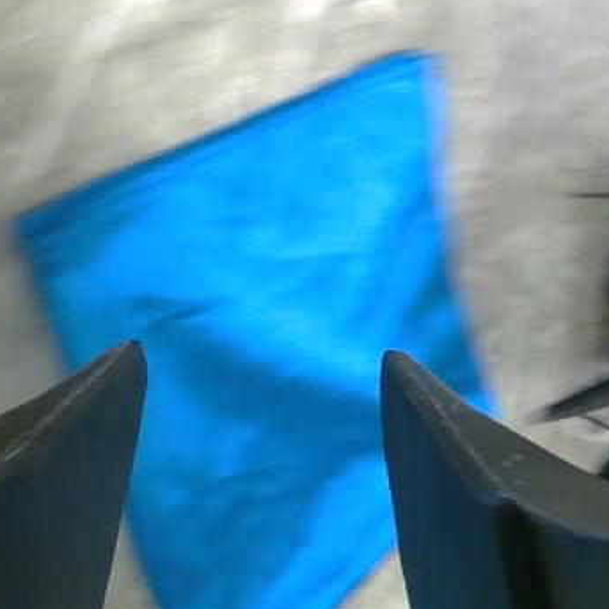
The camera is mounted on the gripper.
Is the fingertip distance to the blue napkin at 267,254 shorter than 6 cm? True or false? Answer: False
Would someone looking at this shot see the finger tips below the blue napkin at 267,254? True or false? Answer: True
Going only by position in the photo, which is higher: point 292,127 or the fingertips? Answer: Point 292,127
